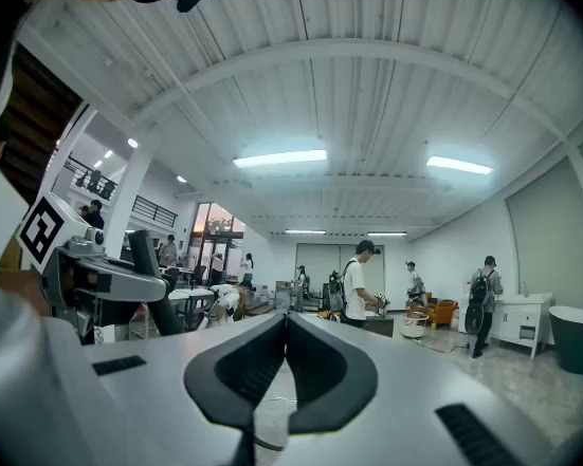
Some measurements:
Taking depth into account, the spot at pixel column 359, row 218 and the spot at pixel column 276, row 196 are 2.4 m apart.
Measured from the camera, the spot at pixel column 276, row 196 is 3.5 m away.
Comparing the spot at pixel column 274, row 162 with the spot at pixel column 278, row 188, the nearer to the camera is the spot at pixel column 274, row 162.
